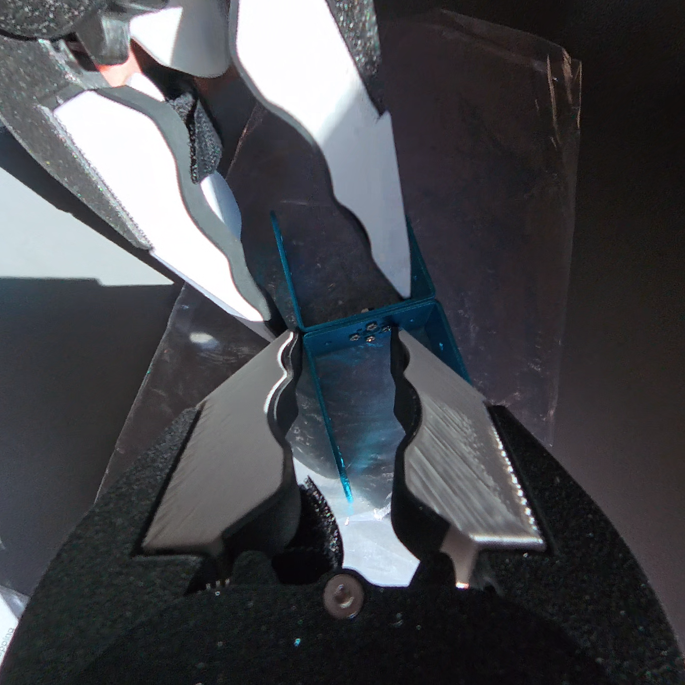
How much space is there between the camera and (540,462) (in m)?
0.076

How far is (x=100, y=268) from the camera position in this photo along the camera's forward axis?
181 mm

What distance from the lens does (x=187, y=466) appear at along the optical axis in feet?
0.246

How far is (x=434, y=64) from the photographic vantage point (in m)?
0.217

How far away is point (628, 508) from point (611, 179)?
162mm

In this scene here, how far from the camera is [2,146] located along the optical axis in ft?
0.681

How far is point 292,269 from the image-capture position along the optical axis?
176 millimetres

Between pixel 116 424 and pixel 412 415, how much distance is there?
0.133 m

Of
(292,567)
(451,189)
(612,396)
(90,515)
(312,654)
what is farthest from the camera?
(451,189)

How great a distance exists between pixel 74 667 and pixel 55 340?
0.164 m

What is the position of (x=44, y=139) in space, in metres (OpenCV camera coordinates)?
(-0.082, -0.056, 0.105)

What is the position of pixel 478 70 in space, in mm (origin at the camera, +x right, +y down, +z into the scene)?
(79, -155, 215)

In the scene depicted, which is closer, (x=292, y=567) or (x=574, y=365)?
(x=292, y=567)

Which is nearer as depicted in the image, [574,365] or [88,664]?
[88,664]

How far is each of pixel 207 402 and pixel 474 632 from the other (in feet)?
0.249

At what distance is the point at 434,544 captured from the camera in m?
0.066

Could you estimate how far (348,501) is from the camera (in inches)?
5.55

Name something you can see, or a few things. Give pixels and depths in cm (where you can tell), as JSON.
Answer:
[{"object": "dark board", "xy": [659, 262], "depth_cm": 17.3}, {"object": "clear plastic bag", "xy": [498, 171]}, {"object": "joined back plates", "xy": [337, 343], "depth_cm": 15.3}]
